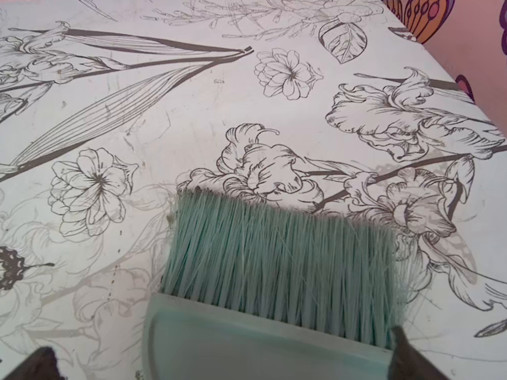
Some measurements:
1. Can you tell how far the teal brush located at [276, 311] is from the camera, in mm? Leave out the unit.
165
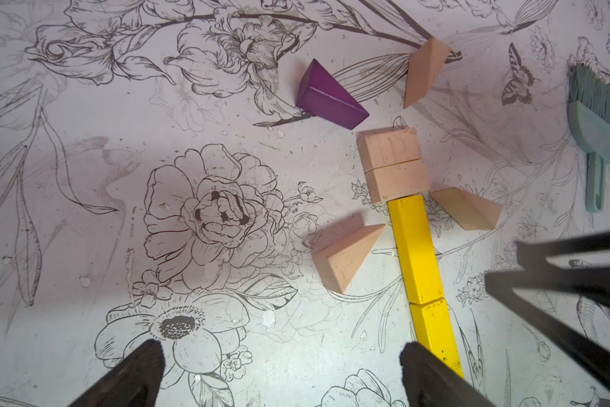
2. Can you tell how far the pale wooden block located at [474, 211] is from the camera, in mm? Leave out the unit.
238
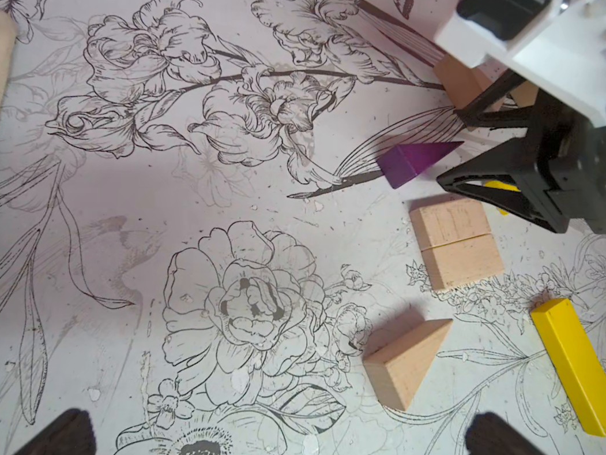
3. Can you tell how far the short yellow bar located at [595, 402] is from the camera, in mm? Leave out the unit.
289
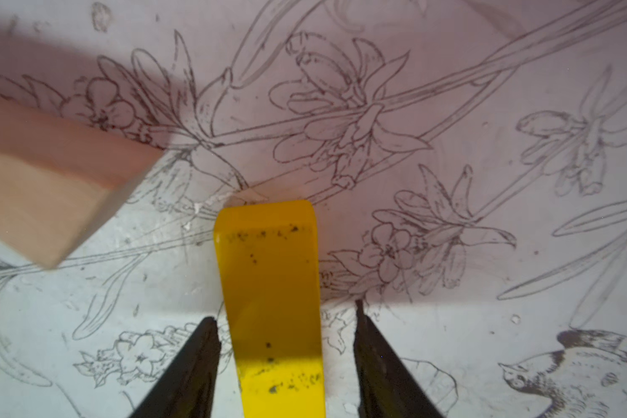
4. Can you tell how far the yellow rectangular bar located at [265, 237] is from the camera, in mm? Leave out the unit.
82
